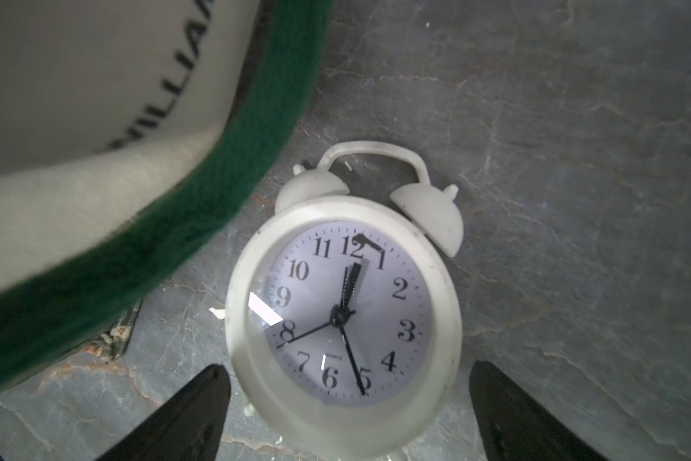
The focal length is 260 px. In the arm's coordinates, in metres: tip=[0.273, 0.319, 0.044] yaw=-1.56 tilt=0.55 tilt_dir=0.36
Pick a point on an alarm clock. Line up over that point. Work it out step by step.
Alarm clock: pixel (345, 326)
Where the gripper would land: (351, 374)
Offset right in the image ≈ -0.003 m
Offset up in the image ≈ 0.016 m
Image right, in the arm's axes = (cos(yaw), sin(yaw)) = (cos(-1.56), sin(-1.56)) = (0.011, -1.000)
Image up, in the arm's axes = (-sin(yaw), cos(yaw)) = (1.000, 0.011)
Move = offset right × image right + offset up × image up = -0.003 × (0.011, -1.000) + 0.016 × (1.000, 0.011) = (0.016, 0.003) m
Goal = tip + move = (0.273, 0.319) + (0.016, 0.003) = (0.289, 0.322) m
Length of the move = √(0.016² + 0.003²) = 0.016 m
Lined up to begin with (within 0.02 m)? 0.016 < 0.02, so yes
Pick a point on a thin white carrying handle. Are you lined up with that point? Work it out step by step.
Thin white carrying handle: pixel (360, 147)
Where the gripper would land: (351, 374)
Offset right in the image ≈ -0.001 m
Offset up in the image ≈ 0.089 m
Image right, in the arm's axes = (cos(yaw), sin(yaw)) = (cos(-1.56), sin(-1.56)) = (0.011, -1.000)
Image up, in the arm's axes = (-sin(yaw), cos(yaw)) = (1.000, 0.011)
Move = offset right × image right + offset up × image up = -0.001 × (0.011, -1.000) + 0.089 × (1.000, 0.011) = (0.089, 0.002) m
Goal = tip + move = (0.273, 0.319) + (0.089, 0.002) = (0.362, 0.321) m
Length of the move = √(0.089² + 0.002²) = 0.089 m
Lined up (within 0.02 m)? 0.089 ≥ 0.02, so no
